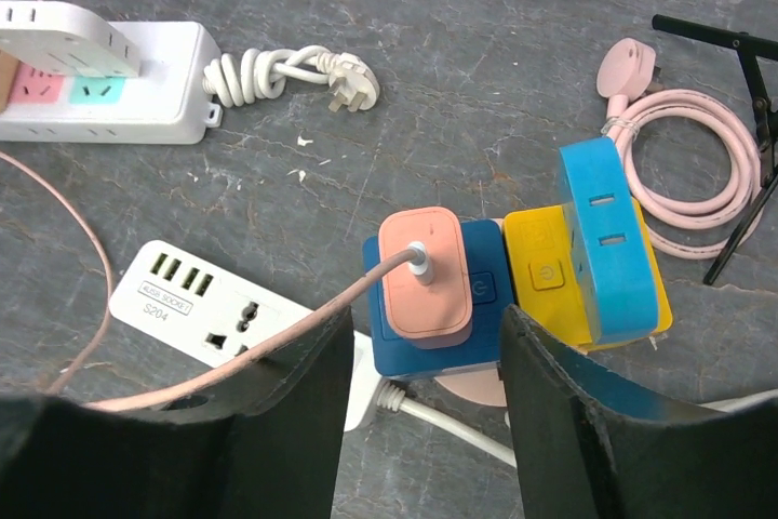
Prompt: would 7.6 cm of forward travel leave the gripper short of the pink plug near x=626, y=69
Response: Yes.

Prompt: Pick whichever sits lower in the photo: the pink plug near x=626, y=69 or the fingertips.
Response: The fingertips.

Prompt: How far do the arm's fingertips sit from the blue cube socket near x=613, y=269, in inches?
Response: 2.3 in.

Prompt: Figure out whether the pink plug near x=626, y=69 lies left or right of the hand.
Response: Right.

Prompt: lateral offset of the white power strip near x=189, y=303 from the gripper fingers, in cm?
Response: 13.1 cm left.

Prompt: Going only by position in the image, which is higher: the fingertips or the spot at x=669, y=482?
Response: The fingertips.

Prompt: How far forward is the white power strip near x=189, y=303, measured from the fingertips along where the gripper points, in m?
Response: 0.061 m.

